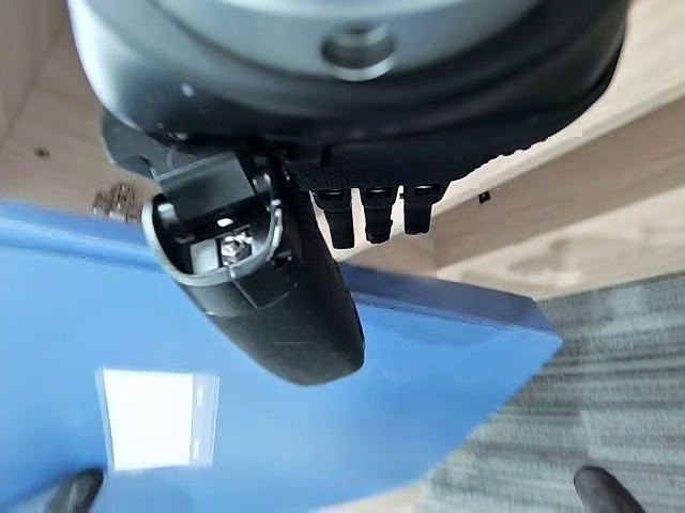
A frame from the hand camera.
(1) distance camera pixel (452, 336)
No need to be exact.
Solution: 21 cm
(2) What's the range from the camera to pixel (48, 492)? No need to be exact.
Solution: 21 cm
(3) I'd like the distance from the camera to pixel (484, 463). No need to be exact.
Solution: 68 cm
